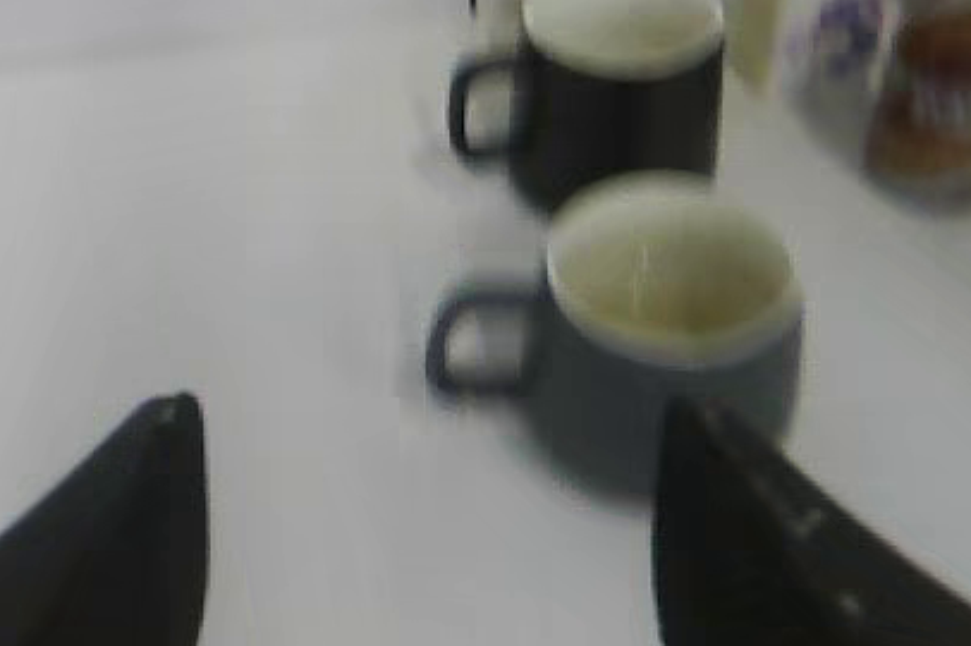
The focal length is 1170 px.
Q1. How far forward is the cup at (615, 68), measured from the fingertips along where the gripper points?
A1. About 33 cm along the axis.

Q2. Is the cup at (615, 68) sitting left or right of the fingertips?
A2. Right, that's it.

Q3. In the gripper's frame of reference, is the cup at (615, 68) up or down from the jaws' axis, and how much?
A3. You'd move 5 cm down.

